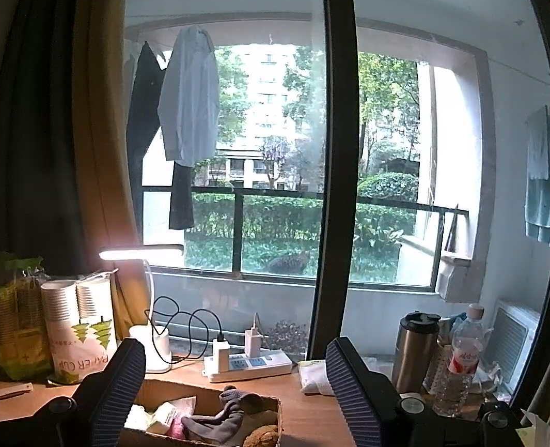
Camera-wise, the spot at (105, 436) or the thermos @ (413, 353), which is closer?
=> spot at (105, 436)
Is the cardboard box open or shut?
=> The cardboard box is open.
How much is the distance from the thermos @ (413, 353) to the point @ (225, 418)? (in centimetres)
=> 39.1
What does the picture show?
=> A wooden desk holds a lit lamp, a cardboard box of soft items, a power strip, a tumbler and a plastic bottle, in front of a big window with clothes hanging up and greenery outside.
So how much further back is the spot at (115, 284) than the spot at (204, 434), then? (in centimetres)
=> 27.8
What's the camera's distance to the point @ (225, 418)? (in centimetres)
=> 40.8
